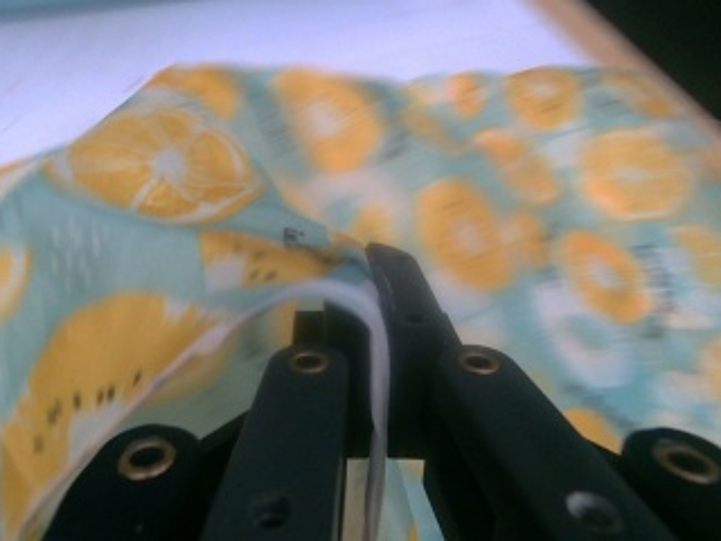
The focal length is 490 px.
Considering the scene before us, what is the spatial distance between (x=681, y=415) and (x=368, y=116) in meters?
0.168

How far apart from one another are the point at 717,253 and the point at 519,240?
0.344ft

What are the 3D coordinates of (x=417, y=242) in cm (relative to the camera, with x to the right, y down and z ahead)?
(2.2, -1.1, 19.0)

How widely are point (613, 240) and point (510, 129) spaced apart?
6.9cm

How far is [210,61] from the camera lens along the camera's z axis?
0.718ft

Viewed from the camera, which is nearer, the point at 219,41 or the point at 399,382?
the point at 399,382

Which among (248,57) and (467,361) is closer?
(467,361)

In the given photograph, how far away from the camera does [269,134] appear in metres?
0.193

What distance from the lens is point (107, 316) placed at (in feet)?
0.421

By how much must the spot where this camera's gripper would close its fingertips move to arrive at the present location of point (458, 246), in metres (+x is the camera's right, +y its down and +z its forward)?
(0.037, -0.016, 0.082)

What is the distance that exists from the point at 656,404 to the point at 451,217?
10.2cm

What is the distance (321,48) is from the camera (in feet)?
0.815

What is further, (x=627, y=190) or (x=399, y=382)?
(x=627, y=190)

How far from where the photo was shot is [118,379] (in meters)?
0.117

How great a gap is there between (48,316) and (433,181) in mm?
147

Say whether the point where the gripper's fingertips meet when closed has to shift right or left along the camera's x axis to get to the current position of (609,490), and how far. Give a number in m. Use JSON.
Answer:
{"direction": "right", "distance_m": 0.025}

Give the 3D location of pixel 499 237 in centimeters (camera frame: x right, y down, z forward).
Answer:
(5.6, -1.3, 20.3)

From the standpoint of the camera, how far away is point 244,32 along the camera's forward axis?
0.237m

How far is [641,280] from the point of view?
21.7 cm

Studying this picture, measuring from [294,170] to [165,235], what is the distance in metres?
0.060

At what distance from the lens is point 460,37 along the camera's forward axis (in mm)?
296

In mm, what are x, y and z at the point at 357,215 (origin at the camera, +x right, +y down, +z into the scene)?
(-2, -21, 189)

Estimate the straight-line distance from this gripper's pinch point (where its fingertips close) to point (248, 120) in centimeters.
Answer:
11.4

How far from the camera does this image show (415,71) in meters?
0.263

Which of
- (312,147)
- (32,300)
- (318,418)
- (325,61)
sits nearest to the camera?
(318,418)

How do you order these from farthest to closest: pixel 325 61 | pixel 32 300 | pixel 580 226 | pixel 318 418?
1. pixel 325 61
2. pixel 580 226
3. pixel 32 300
4. pixel 318 418

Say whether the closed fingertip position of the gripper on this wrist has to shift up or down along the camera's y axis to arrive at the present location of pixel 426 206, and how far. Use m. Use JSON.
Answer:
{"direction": "up", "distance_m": 0.032}
